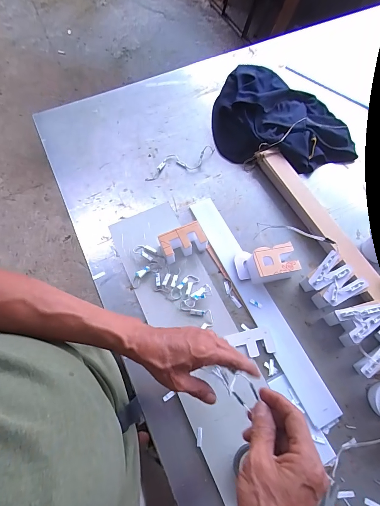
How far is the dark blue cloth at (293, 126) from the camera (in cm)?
68.1
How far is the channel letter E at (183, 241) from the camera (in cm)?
55.8
